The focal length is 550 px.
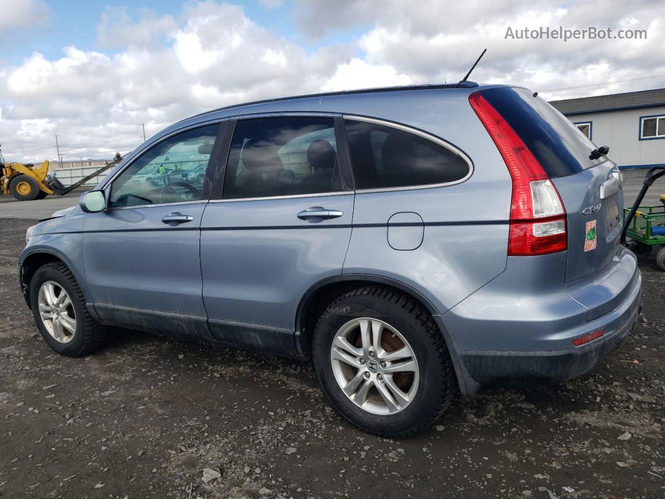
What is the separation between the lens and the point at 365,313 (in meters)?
2.76

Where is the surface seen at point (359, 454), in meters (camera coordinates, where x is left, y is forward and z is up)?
(-0.14, 2.77, -1.04)

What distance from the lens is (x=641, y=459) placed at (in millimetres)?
2572

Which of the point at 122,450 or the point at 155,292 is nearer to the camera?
the point at 122,450

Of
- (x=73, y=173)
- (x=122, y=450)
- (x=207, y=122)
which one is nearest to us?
(x=122, y=450)

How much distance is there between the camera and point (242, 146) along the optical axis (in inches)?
132

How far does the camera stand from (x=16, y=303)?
6.10 meters

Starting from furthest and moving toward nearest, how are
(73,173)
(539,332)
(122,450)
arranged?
(73,173)
(122,450)
(539,332)

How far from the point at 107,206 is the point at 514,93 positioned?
9.22 ft

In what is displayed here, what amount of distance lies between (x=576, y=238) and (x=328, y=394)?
1.51 m

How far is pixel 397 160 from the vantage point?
2762 millimetres

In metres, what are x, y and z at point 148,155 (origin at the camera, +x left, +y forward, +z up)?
(1.29, 3.81, 0.66)

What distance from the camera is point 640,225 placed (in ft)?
21.0

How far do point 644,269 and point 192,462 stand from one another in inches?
216

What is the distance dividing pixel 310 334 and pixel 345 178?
3.02 ft

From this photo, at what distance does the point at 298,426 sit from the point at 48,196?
3112 centimetres

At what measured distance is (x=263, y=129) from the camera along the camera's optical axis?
3.32 meters

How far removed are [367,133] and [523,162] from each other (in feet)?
2.69

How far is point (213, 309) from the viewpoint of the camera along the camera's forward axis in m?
3.38

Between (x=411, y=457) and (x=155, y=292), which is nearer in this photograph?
(x=411, y=457)

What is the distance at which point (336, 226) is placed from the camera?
2.83 meters

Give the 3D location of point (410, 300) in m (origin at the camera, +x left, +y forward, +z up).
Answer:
(-0.39, 2.70, -0.25)

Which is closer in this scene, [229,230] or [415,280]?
[415,280]
